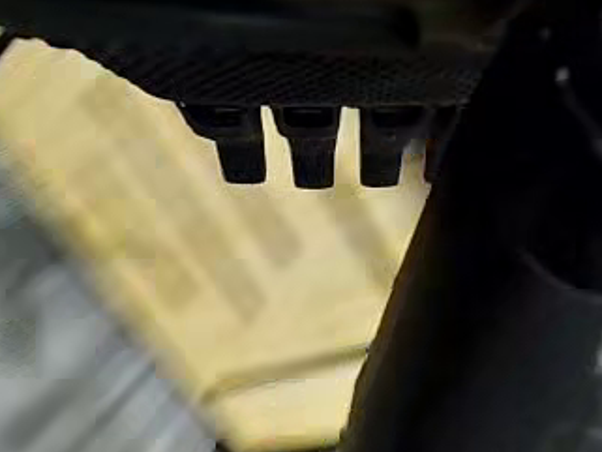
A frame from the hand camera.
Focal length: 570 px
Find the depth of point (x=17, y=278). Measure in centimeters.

75.8 cm.

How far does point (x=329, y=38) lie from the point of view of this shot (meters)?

0.057 m.

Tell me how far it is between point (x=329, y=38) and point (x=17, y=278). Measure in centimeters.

78.9 cm.

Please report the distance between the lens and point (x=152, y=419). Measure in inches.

31.6 in.

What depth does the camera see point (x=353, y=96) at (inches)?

3.1 in.

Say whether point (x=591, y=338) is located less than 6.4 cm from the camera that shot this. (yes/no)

Yes.

